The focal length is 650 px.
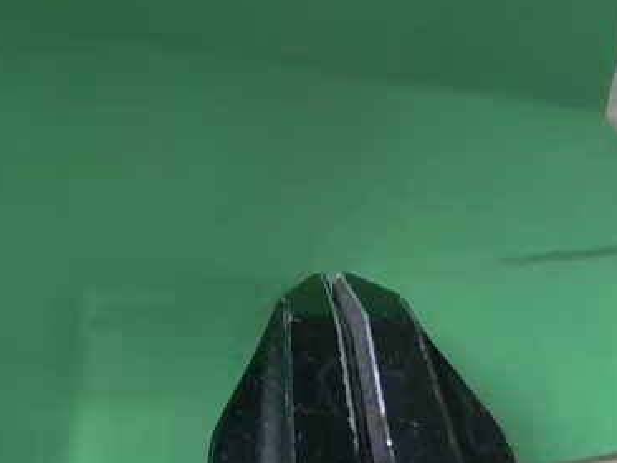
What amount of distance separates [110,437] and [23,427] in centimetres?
1.1

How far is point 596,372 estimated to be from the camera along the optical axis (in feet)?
0.360

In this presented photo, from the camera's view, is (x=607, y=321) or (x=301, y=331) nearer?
(x=301, y=331)

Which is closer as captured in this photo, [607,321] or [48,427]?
[48,427]

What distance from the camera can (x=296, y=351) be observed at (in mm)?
69

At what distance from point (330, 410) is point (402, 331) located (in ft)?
0.049

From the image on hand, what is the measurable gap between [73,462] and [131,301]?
0.024 m

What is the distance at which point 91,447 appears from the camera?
85 millimetres

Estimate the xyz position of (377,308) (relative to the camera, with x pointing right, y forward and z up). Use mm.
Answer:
(8, 77, -9)

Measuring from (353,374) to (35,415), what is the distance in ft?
0.151

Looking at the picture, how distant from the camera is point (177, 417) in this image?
0.088 meters

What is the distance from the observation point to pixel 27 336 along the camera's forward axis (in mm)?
89

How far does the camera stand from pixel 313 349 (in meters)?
0.069

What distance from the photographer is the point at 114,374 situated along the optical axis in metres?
0.090

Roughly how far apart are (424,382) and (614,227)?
0.083 metres

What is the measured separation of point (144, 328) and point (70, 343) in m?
0.011

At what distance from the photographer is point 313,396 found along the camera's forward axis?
64 mm

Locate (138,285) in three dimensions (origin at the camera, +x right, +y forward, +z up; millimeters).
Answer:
(-26, 97, -8)

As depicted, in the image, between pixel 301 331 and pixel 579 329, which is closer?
pixel 301 331

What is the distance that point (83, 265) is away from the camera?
96mm

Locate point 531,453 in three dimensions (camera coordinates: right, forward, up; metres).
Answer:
(0.034, 0.100, -0.034)
